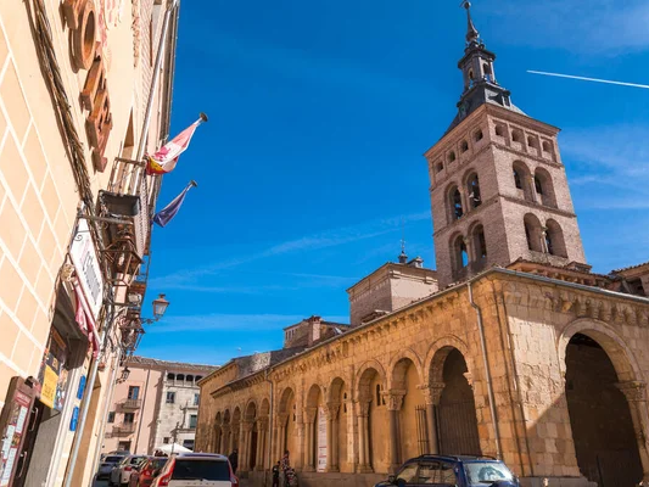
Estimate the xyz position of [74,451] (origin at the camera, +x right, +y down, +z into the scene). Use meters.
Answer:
(-4.01, 3.34, 7.60)

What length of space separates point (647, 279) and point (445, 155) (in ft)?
62.2

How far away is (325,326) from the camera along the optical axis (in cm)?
2891

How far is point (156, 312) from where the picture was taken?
12.7 metres

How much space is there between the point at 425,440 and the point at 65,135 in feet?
44.1

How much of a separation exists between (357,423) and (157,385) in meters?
37.6

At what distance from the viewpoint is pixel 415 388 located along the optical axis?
52.0 feet

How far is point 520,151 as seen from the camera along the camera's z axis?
3297cm

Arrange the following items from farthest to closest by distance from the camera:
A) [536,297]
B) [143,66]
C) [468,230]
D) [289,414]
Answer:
[468,230]
[289,414]
[536,297]
[143,66]

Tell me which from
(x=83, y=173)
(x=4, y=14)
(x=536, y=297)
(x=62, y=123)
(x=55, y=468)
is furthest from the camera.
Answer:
(x=536, y=297)

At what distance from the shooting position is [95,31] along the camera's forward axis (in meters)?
4.82

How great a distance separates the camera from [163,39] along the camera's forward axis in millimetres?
10241

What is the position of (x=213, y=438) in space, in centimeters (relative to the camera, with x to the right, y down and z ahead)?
(-774, 1370, 3286)

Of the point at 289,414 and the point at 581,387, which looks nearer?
the point at 581,387

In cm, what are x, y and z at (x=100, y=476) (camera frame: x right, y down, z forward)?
(-1134, 1183, 2392)

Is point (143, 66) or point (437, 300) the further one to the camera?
point (437, 300)

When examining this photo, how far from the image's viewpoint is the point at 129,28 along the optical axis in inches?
298

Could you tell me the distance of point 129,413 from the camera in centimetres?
4673

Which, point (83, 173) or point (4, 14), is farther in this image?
point (83, 173)

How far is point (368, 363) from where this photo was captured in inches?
666

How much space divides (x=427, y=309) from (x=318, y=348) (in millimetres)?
7042

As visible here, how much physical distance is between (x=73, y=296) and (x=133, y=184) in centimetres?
418

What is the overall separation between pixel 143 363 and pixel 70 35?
163 ft
